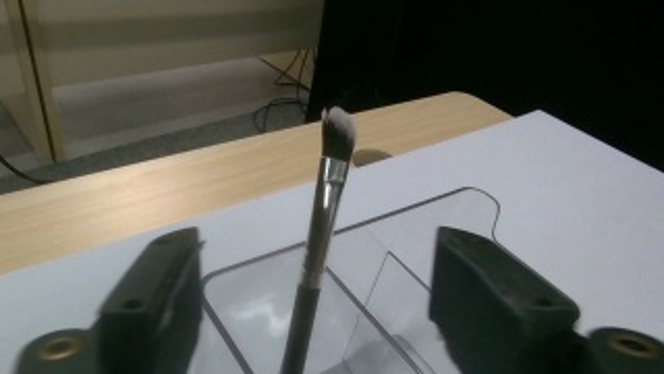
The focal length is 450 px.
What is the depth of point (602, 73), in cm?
87.7
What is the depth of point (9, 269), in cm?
27.0
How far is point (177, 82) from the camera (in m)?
1.732
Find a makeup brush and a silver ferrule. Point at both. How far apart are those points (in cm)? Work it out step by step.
Makeup brush: at (339, 134), depth ≈ 13.1 cm
Silver ferrule: at (333, 167), depth ≈ 13.4 cm
Offset in the image plane ≈ 0.9 cm
Depth offset = 13.4 − 13.1 = 0.3 cm
Total distance = √(offset in the image plane² + depth offset²) = √(0.9² + 0.3²) = 0.9 cm
